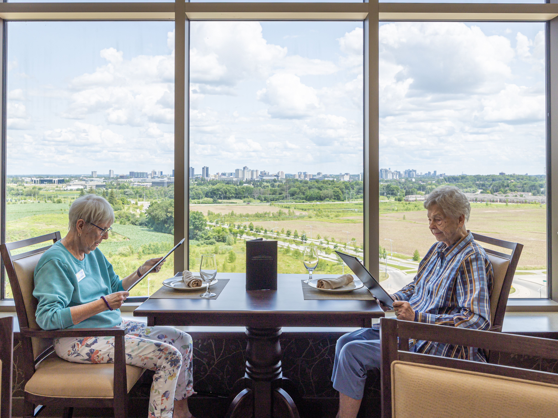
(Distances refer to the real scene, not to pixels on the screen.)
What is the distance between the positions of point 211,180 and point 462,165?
1.84 meters

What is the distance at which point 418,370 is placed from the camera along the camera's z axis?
91 cm

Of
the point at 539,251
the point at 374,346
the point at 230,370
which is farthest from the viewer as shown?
the point at 539,251

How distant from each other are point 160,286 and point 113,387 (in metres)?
0.86

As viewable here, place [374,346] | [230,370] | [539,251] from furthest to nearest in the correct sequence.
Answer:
[539,251], [230,370], [374,346]

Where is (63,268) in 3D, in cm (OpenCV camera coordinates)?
(-97, 27, 170)

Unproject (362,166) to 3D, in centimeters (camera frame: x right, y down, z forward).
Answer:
(60, -31, 280)

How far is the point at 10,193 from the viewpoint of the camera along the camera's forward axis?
9.16ft

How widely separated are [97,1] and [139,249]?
69.9 inches

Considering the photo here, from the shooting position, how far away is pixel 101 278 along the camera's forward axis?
2.00m

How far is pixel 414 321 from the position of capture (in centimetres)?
138

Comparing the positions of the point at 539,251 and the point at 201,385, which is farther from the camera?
the point at 539,251

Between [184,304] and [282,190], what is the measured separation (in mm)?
1314

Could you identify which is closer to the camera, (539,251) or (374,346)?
(374,346)

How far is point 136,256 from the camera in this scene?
2.80 meters

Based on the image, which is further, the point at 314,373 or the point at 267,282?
the point at 314,373

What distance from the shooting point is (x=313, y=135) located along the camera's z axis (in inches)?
110

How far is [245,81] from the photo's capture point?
2803 mm

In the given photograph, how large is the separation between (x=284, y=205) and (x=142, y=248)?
3.59 ft

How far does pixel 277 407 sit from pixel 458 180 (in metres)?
2.00

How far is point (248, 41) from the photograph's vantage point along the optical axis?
2801 mm

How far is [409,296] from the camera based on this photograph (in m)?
2.13

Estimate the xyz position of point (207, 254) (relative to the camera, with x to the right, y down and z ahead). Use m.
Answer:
(-0.37, 0.24, 1.97)
